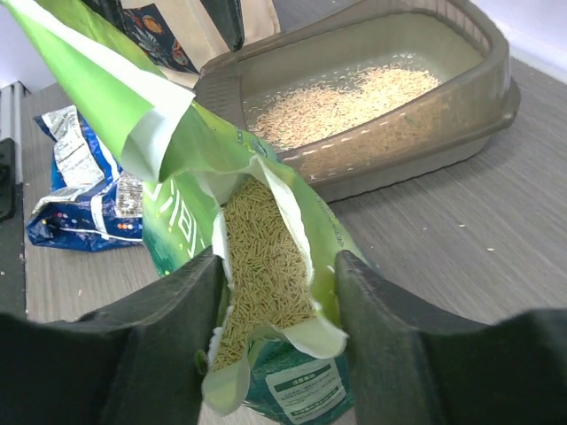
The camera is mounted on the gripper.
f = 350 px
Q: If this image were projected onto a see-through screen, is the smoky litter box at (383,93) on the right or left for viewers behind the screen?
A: left
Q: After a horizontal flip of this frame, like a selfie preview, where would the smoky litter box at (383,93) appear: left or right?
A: left
